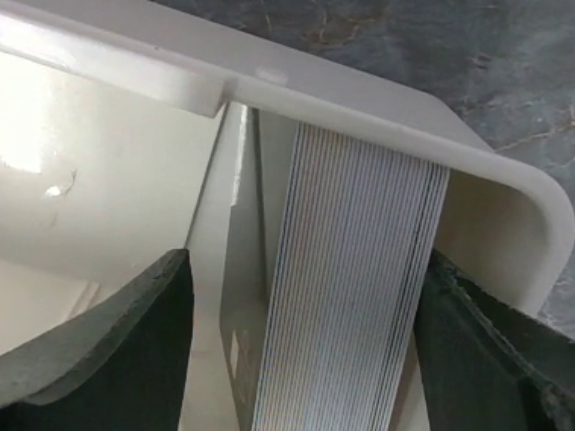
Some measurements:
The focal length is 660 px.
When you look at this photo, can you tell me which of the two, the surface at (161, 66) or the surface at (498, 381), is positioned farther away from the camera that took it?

the surface at (161, 66)

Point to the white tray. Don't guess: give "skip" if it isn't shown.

(49, 20)

